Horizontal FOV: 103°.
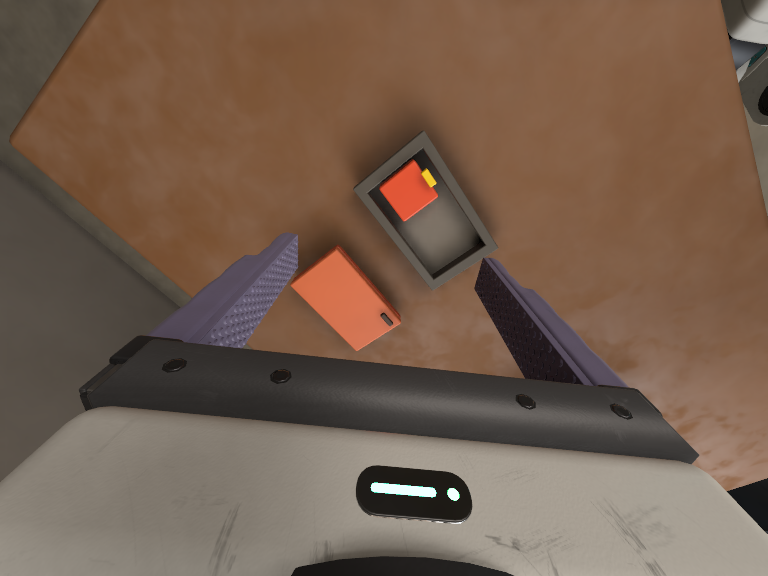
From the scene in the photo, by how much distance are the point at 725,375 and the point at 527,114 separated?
1.299 feet

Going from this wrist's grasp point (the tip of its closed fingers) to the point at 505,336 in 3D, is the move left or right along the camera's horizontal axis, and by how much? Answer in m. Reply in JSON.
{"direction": "right", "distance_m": 0.059}

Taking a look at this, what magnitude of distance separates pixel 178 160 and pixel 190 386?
0.27m

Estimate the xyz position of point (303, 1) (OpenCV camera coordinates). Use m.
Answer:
(-0.057, -0.201, 0.215)

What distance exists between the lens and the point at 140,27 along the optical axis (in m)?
0.22

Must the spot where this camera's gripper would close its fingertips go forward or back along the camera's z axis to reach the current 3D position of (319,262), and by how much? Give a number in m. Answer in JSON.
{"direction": "forward", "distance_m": 0.073}

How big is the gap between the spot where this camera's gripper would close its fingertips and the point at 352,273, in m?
0.08

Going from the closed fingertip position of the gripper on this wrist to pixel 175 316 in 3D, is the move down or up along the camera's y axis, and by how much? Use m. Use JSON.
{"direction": "down", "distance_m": 0.027}

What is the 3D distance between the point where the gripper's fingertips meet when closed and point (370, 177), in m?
0.09

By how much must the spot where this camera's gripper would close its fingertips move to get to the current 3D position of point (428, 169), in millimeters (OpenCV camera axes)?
(34, -83, 50)

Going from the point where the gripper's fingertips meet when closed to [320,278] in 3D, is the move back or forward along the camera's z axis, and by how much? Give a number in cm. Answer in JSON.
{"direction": "forward", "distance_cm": 8.0}

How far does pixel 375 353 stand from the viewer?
35.3 centimetres

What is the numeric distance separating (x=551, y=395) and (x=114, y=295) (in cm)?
139.9

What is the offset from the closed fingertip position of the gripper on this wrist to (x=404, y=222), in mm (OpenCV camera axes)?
(15, -42, 71)

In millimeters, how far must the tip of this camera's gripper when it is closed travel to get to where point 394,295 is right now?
115

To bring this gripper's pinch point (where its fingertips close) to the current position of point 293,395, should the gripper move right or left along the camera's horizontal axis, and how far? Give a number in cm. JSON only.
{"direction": "left", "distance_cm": 2.3}

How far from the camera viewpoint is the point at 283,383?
69 millimetres

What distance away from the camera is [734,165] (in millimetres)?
259

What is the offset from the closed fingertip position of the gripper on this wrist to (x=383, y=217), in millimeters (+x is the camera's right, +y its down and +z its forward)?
(-4, -44, 57)

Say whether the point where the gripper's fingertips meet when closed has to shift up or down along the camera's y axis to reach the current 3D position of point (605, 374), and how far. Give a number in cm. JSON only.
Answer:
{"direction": "down", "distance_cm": 4.7}
